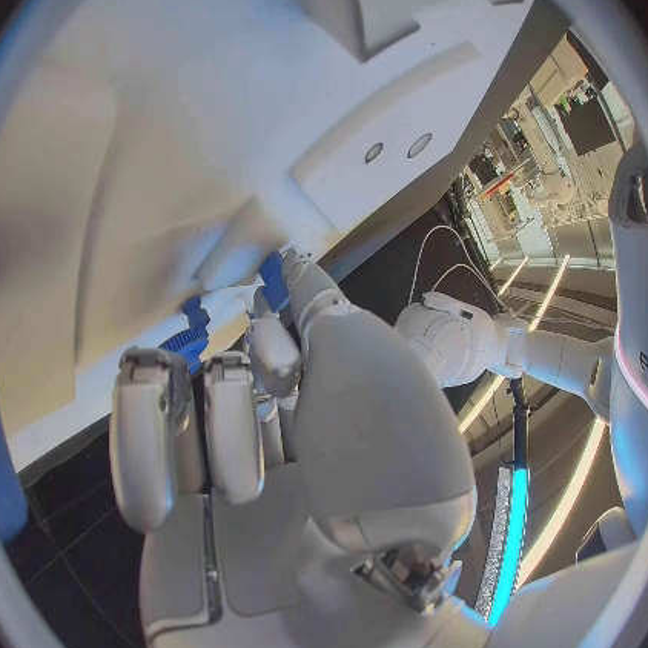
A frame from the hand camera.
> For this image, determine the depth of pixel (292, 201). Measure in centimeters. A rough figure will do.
11 centimetres
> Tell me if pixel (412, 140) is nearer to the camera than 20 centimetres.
yes
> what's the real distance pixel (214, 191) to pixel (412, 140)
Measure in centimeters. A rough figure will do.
12 centimetres
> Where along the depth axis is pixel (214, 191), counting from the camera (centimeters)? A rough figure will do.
7 centimetres
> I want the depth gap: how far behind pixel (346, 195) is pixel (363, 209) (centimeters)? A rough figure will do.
5 centimetres
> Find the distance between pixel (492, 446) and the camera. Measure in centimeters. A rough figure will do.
228 centimetres
